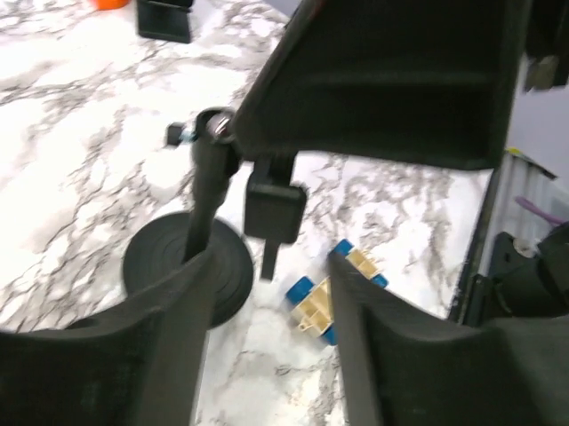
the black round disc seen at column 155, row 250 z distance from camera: 29.8 centimeters
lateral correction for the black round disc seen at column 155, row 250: left
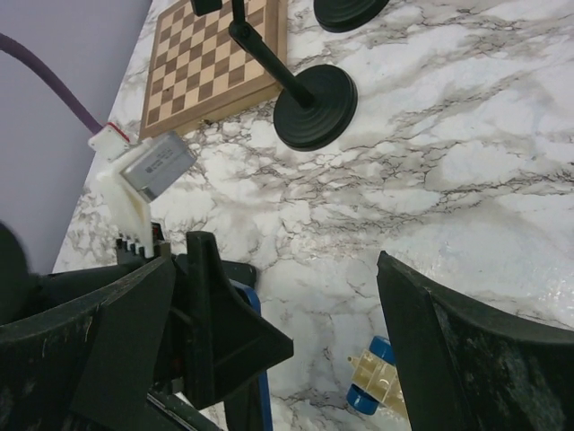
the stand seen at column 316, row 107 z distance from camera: 42.0 centimeters
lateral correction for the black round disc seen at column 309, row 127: right
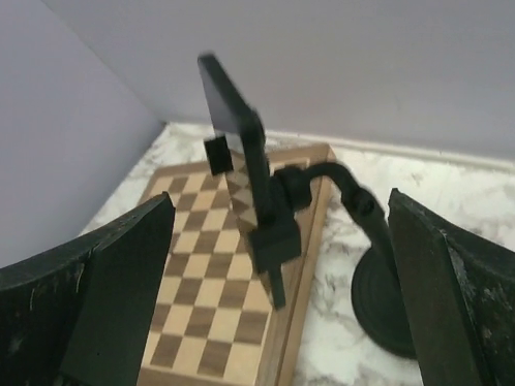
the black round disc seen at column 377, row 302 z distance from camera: 33.9 centimeters
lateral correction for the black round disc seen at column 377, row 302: right
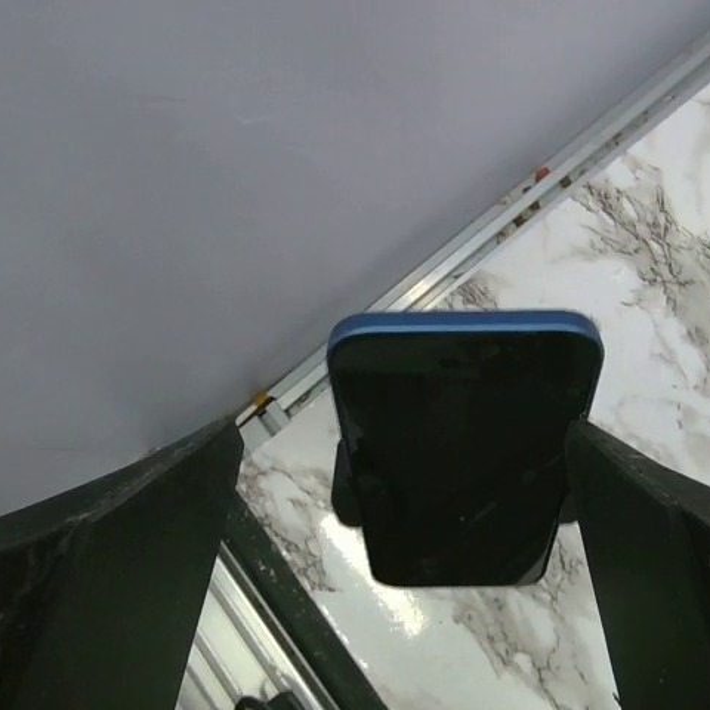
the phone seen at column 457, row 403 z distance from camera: 15.2 centimeters
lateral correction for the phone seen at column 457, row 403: right
